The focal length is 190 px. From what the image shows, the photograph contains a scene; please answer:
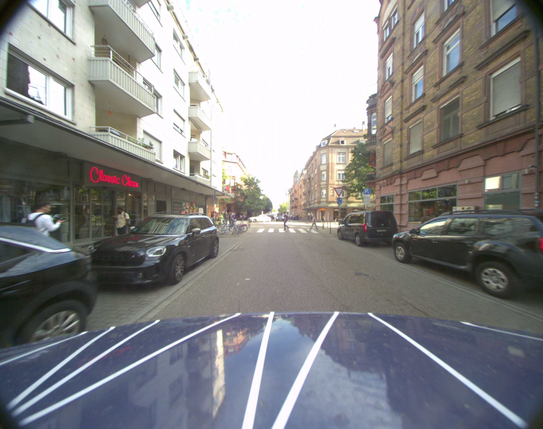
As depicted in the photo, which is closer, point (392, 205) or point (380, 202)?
point (392, 205)

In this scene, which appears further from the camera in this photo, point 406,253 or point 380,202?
point 380,202

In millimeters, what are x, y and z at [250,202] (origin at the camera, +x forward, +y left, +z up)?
(53048, 6127, 3946)

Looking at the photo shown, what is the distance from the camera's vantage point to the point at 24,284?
1756 millimetres

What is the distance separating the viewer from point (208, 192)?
1765 cm

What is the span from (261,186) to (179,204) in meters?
33.1

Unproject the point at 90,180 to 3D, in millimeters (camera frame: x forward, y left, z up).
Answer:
(7540, 7204, 1436)

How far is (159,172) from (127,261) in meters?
6.79

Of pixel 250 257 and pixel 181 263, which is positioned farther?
pixel 250 257

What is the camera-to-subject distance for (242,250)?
9.22 m

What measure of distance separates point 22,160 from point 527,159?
16.4 meters

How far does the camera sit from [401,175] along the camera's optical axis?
44.0 feet

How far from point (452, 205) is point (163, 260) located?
1880 centimetres

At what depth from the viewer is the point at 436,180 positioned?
10.7 m

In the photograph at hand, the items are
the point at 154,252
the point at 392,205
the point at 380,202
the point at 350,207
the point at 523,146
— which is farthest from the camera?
the point at 350,207

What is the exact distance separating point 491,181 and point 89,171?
16325mm

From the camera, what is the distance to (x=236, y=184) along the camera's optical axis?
169 feet

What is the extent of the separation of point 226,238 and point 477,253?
11667 millimetres

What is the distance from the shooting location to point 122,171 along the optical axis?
28.1 feet

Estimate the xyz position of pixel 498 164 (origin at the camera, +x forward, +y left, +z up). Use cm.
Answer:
(770, -911, 212)

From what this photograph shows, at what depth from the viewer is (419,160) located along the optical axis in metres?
11.8

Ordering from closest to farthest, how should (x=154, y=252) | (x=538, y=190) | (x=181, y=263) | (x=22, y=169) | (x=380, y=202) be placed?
(x=154, y=252) → (x=181, y=263) → (x=22, y=169) → (x=538, y=190) → (x=380, y=202)

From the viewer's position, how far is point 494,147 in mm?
7738
